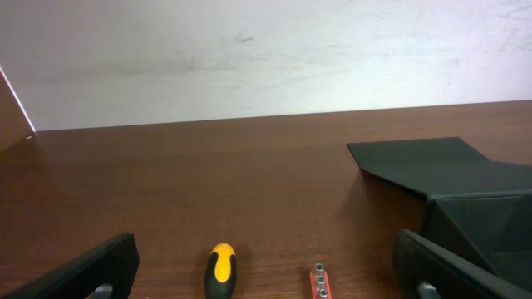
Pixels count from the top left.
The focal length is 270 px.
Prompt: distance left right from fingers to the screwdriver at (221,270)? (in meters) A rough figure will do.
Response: 0.04 m left

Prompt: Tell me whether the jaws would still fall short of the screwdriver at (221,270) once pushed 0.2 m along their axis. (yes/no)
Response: no

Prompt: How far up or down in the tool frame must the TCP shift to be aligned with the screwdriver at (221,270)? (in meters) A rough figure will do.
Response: 0.14 m down

